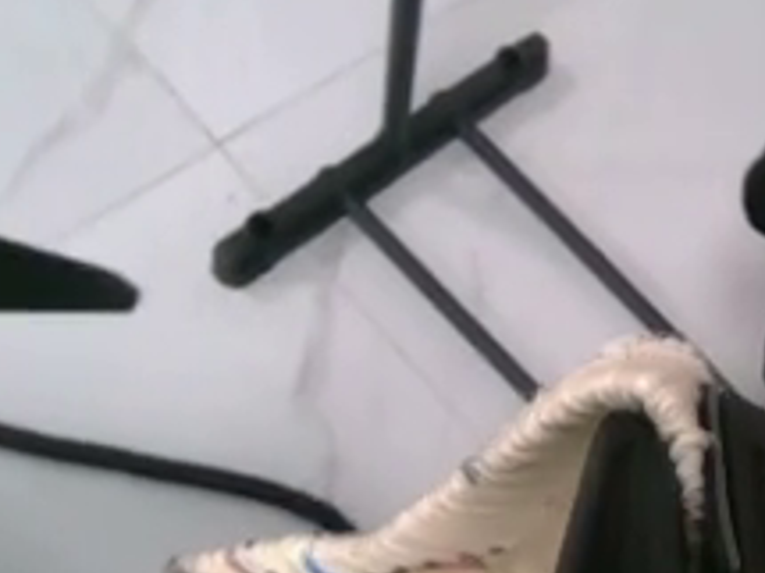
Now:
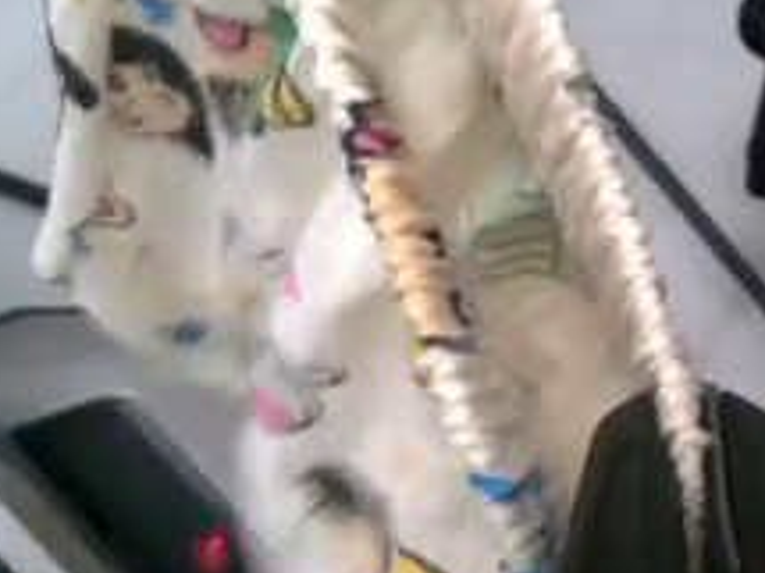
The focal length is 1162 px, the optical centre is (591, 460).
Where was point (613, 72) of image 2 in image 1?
[587, 214]
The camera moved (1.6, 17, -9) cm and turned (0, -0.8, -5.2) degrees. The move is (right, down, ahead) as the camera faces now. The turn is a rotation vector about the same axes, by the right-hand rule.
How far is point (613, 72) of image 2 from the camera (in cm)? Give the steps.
Match in image 1: (587, 214)
Lens distortion: small
Corrected for the turn = (587, 214) rotated by (0, 0.8, 5.2) degrees = (626, 215)
Parallax in y = 215 - 72 = 143 px
Pixels from centre = 215 - 460 = -245 px
Depth = (focal length * move down - pixels from centre * move ahead) / parallax = (1162 * 17 - (-245) * (-9)) / 143 = (19754 - 2205) / 143 = 17549 / 143 = 122.7 cm
